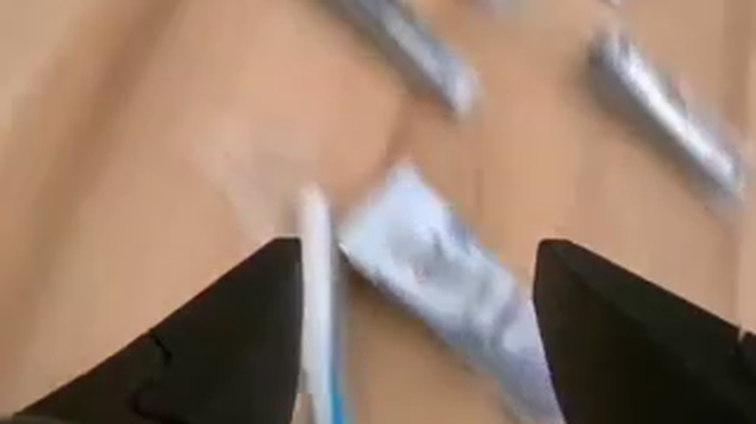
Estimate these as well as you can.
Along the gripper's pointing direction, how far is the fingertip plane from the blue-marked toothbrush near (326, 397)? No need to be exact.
2 inches.
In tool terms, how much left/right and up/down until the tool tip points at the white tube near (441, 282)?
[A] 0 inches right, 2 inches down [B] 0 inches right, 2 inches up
A
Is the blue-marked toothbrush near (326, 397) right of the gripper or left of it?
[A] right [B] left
B
